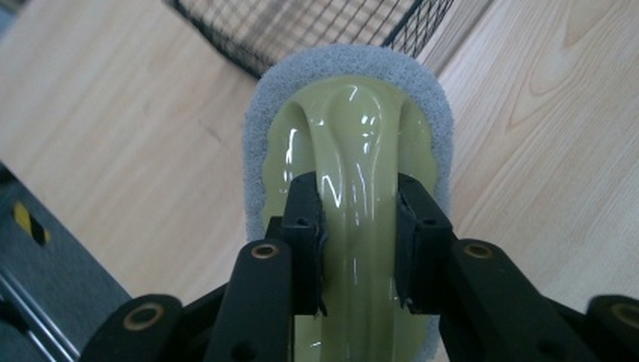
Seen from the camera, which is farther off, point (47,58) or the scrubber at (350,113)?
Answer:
The more distant is point (47,58).
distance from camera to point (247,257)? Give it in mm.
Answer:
It's roughly 70 mm from the lens.
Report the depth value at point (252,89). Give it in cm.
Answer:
Somewhere near 28.0 cm.
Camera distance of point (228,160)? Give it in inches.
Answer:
10.8 in or so.
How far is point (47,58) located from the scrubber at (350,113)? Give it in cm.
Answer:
Roughly 39.6 cm.
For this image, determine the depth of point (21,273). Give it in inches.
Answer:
43.1 in from the camera.
